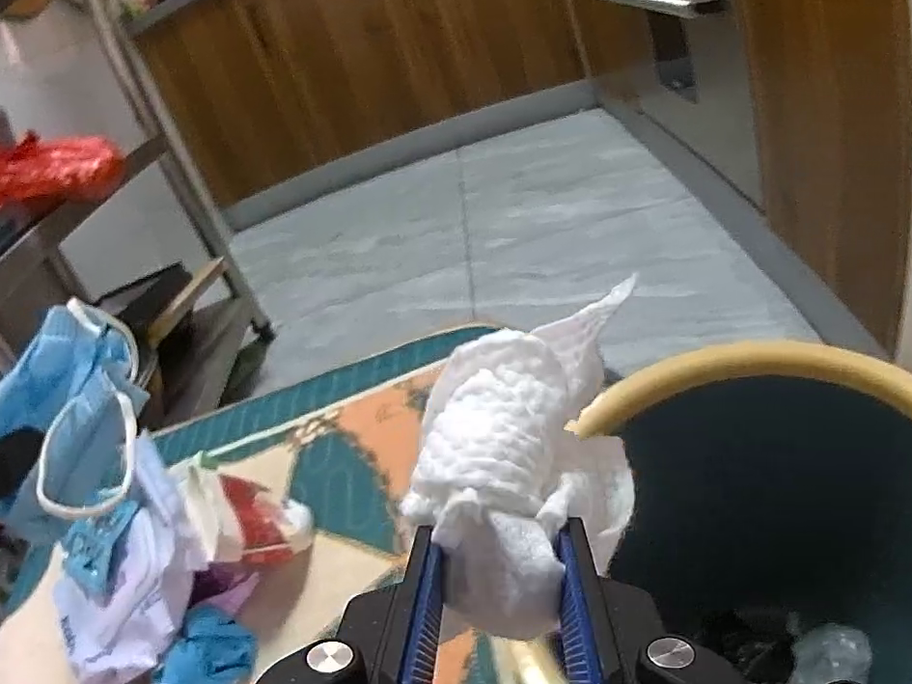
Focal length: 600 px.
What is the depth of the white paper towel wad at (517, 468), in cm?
13.2
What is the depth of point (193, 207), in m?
0.910
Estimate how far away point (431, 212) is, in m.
1.329
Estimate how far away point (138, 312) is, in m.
0.798
